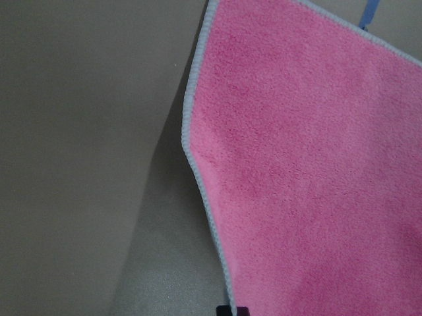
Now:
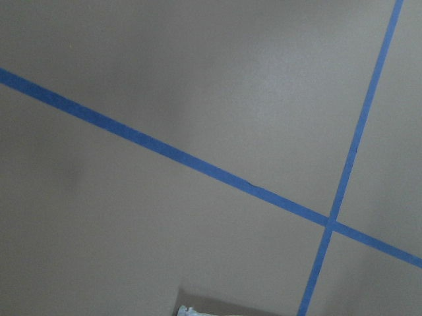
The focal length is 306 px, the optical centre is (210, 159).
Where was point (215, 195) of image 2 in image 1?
out of view
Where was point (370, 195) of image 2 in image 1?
out of view
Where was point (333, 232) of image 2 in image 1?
out of view
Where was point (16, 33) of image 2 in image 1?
out of view
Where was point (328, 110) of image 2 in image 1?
out of view
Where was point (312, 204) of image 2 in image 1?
out of view
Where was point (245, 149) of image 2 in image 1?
out of view
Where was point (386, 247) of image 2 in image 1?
out of view
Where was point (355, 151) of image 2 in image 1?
out of view
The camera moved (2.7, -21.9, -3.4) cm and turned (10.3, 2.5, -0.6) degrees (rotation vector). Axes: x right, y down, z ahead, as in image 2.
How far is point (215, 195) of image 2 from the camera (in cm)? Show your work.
In image 1: out of view, so can't triangulate
Estimated depth ≈ 27.0 cm
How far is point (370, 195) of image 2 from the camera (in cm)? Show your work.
In image 1: out of view, so can't triangulate
Estimated depth ≈ 32.6 cm
